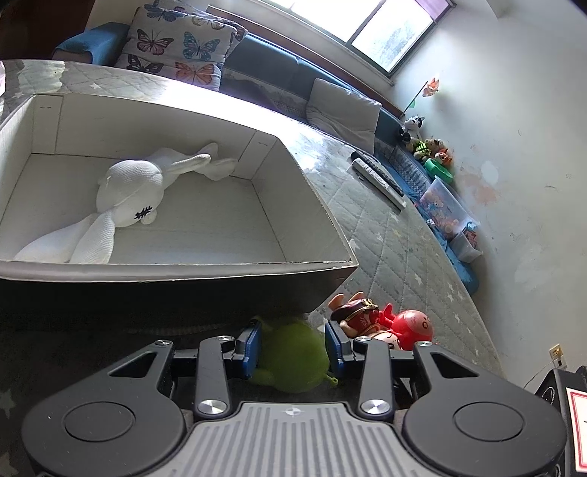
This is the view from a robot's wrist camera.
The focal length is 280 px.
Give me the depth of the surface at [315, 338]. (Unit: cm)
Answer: About 16.9 cm.
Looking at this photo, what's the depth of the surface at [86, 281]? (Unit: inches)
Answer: About 3.8 in.
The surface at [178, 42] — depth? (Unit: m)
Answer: About 1.129 m.
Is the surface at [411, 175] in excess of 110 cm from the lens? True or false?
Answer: True.
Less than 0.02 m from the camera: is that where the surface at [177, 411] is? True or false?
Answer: False.
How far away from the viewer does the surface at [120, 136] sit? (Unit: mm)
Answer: About 225 mm.
